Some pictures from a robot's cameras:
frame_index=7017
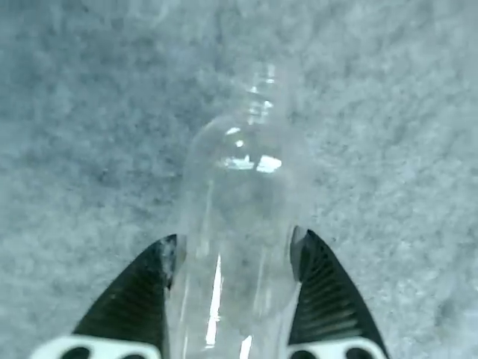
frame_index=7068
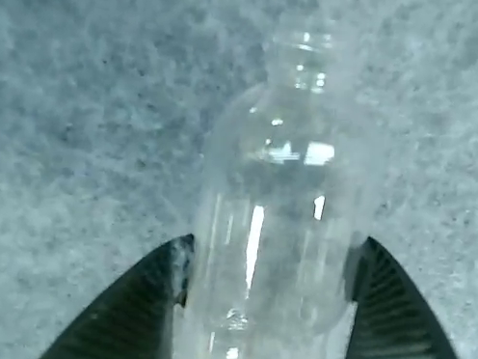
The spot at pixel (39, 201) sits 13.4 centimetres from the camera.
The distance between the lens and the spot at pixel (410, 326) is 9.0 centimetres.
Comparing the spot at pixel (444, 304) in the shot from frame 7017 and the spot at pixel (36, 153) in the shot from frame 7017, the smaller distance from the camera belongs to the spot at pixel (36, 153) in the shot from frame 7017.
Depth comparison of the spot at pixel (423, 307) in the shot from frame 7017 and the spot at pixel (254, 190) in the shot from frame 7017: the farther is the spot at pixel (423, 307) in the shot from frame 7017.
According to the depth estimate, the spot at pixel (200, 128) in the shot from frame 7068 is 12.2 centimetres from the camera.
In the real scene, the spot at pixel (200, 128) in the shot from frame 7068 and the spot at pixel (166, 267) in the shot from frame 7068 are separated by 3.9 centimetres, point to point.
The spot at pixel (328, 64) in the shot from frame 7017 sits 11.7 centimetres from the camera.
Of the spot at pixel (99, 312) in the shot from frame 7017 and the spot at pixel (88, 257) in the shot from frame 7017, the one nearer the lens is the spot at pixel (99, 312) in the shot from frame 7017.
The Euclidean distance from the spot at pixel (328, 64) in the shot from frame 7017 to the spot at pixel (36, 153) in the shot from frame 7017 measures 11.0 centimetres.
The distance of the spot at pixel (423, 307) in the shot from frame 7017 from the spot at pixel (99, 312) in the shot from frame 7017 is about 13.6 centimetres.
